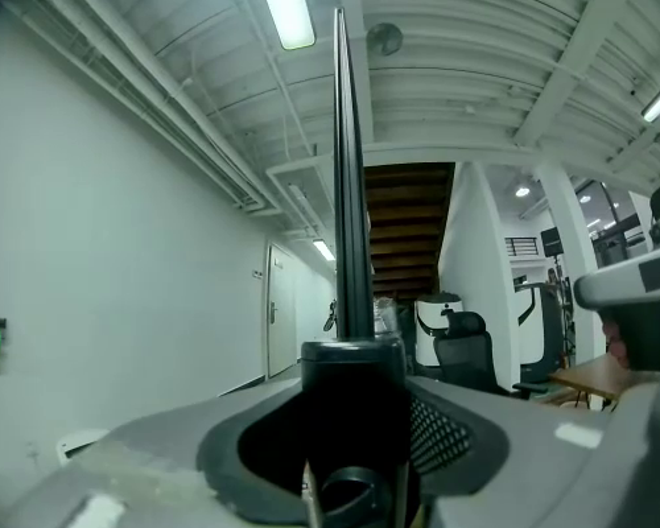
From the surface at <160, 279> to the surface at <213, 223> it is 0.9 m.
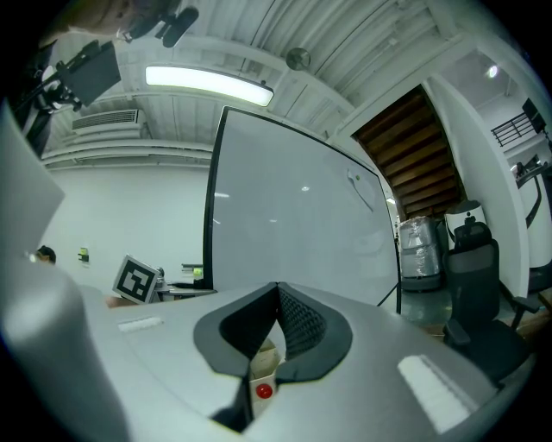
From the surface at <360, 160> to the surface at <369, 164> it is 0.3 m.
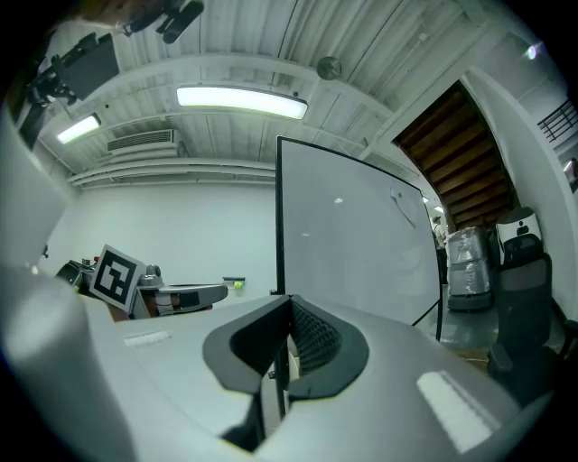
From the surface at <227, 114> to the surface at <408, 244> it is 1.9 m.
